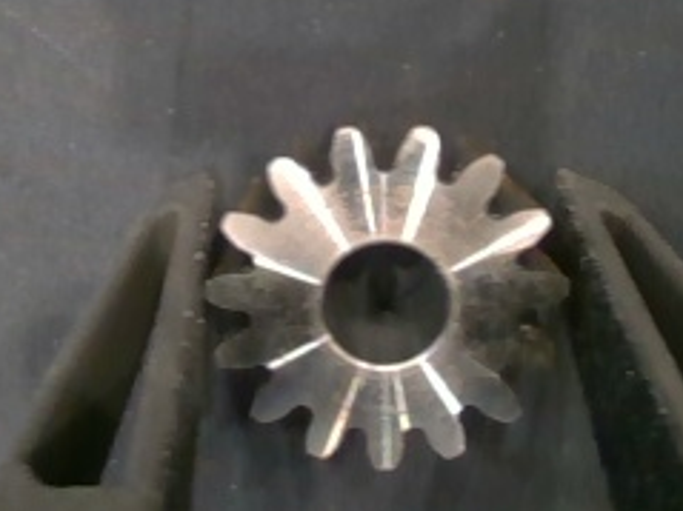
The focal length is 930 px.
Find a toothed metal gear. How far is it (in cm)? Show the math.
Pixel: (387, 295)
Endpoints: (318, 456), (439, 139)
Span in pixels = √((439 − 318)² + (456 − 139)²) = 339 px
True span ≈ 4.2 cm
Distance from the camera = focal length × true span ÷ span in pixels = 930 × 4.2 ÷ 339 = 11.5 cm
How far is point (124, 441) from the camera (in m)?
0.108
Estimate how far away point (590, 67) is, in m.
0.123
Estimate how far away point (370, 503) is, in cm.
13.9
